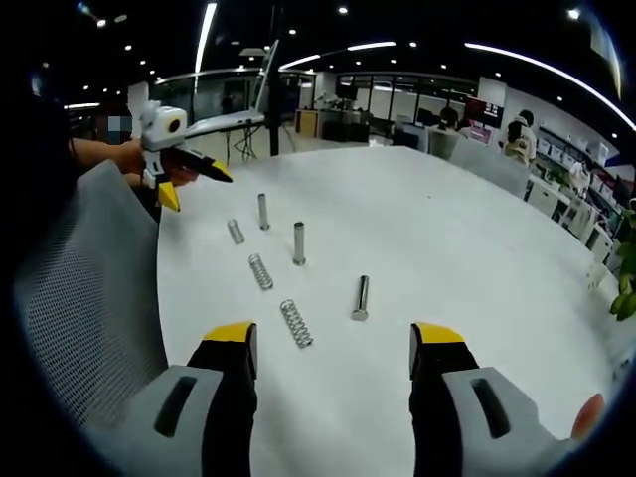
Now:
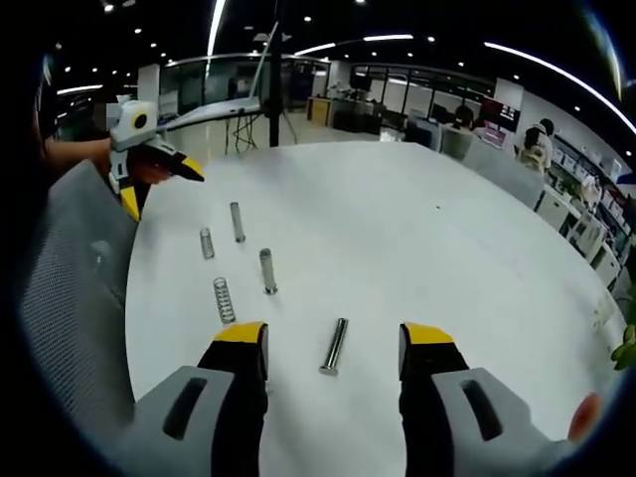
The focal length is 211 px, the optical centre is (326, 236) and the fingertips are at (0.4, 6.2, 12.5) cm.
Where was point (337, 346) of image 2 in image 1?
[365, 294]
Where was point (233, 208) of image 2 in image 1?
[260, 198]
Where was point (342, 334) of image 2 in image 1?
[367, 287]
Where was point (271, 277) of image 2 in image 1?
[303, 248]
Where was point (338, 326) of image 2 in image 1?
[362, 281]
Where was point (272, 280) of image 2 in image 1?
[302, 253]
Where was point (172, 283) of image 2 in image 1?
[207, 265]
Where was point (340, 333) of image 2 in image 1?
[364, 286]
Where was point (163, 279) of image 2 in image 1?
[197, 263]
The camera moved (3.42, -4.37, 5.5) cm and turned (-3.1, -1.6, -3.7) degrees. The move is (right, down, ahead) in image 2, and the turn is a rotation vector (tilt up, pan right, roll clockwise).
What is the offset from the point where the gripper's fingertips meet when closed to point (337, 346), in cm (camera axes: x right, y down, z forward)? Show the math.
In image 1: (365, 294)
Lens distortion: too large to triangulate
Depth: about 17.5 cm
Right of the camera: about 1.0 cm
Down from the camera: about 10.1 cm
From the fingertips = (right, down, depth) - fingertips = (1.0, 10.1, 17.5) - (0.4, 6.2, 12.5) = (0.6, 3.9, 5.0) cm
Between the fingers? no
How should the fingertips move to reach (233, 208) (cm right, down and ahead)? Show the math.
In image 1: (260, 198)
Lens distortion: too large to triangulate
Depth: about 24.4 cm
Right of the camera: about -11.6 cm
Down from the camera: about -3.5 cm
From the fingertips = (right, down, depth) - fingertips = (-11.6, -3.5, 24.4) - (0.4, 6.2, 12.5) = (-12.0, -9.7, 11.9) cm
Between the fingers? no
